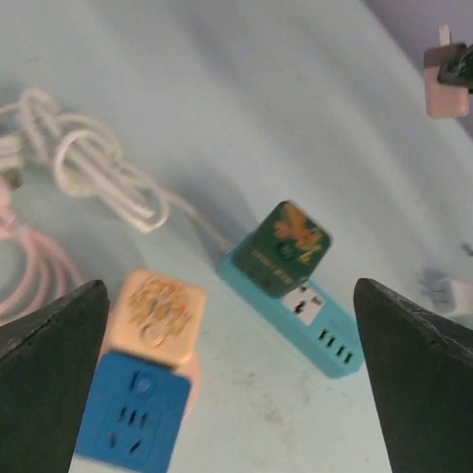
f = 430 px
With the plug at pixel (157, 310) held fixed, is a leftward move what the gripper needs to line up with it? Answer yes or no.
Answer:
Yes.
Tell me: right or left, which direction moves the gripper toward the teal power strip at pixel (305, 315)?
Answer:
Right.
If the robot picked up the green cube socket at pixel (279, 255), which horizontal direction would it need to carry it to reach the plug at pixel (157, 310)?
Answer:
Left.
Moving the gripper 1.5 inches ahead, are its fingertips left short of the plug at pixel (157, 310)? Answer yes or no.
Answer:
Yes.
